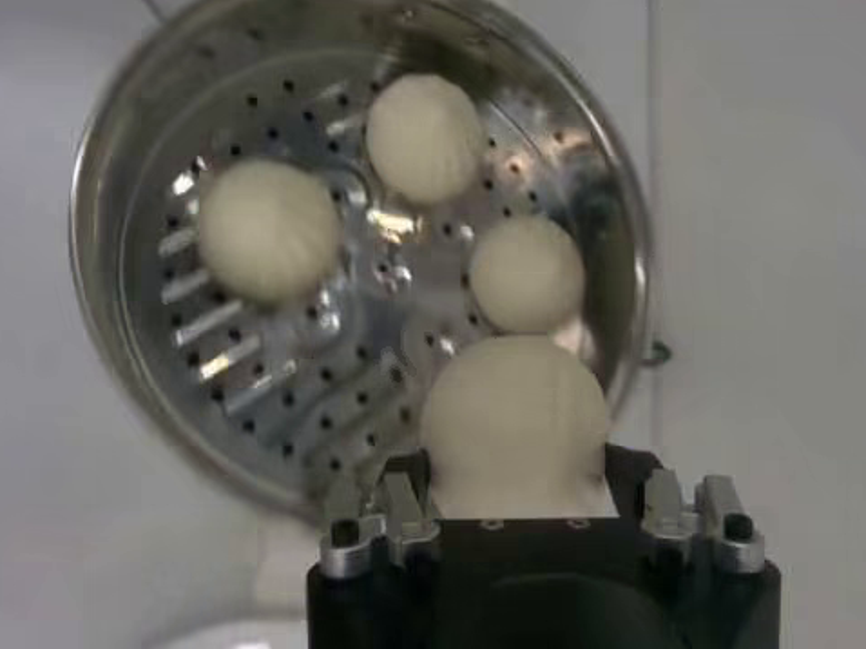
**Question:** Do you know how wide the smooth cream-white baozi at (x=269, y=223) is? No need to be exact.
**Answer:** About 7 cm

